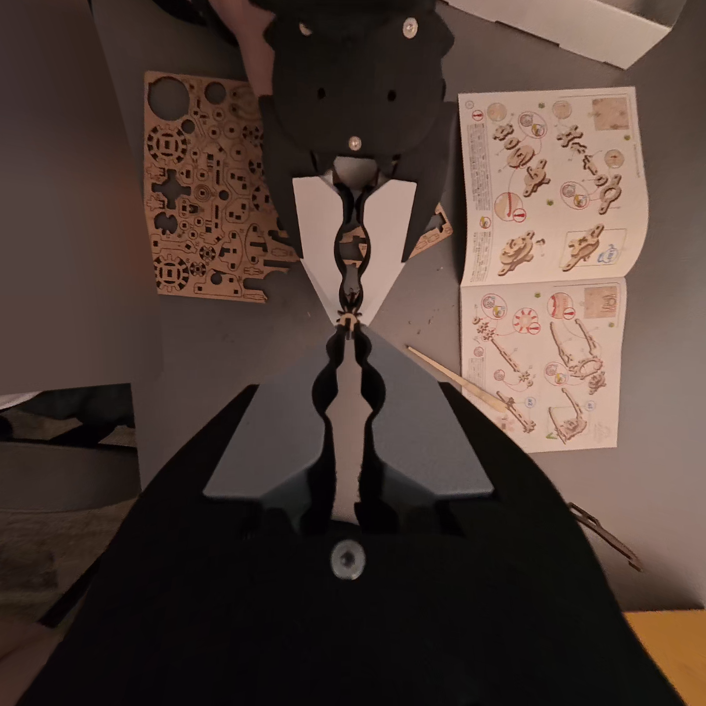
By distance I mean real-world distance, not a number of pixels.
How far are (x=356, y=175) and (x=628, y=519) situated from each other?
1.269 ft

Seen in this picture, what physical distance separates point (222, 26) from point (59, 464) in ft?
1.619

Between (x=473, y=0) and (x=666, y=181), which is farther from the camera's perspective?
(x=666, y=181)

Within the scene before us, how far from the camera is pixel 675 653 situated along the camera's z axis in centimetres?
25.2

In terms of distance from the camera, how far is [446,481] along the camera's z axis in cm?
6.7

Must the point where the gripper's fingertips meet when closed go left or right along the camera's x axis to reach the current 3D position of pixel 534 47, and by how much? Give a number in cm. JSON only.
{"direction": "right", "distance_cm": 14.2}

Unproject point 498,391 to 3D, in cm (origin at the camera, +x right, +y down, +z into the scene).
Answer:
(13.0, 3.4, 26.5)

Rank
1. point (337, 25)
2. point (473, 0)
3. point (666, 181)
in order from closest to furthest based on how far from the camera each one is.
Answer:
point (337, 25)
point (473, 0)
point (666, 181)

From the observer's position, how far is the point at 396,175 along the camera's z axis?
147mm

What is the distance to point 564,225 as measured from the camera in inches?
9.13

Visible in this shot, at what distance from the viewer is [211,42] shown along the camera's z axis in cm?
22.4

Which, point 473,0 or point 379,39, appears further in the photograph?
point 473,0

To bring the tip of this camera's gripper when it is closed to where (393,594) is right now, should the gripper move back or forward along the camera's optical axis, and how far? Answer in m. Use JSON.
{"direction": "back", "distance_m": 0.107}

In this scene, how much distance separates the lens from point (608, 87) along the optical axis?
23.5 centimetres

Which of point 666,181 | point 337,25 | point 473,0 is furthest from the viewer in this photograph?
point 666,181

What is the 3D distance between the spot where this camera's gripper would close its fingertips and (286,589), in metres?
0.118

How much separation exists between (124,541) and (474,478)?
0.072m

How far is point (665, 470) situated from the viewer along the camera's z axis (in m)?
0.278

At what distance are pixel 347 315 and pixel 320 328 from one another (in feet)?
0.277

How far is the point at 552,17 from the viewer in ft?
0.694

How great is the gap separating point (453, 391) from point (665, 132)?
32.6 centimetres

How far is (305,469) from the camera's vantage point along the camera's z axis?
6.9 cm

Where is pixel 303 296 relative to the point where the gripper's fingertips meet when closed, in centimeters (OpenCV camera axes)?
(-4.0, -3.5, 9.8)

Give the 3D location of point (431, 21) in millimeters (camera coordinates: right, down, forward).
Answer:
(30, -129, 115)

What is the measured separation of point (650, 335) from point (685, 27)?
23.9 cm

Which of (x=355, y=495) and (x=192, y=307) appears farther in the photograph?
(x=355, y=495)

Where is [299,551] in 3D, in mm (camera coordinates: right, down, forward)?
(-9, 34, 51)
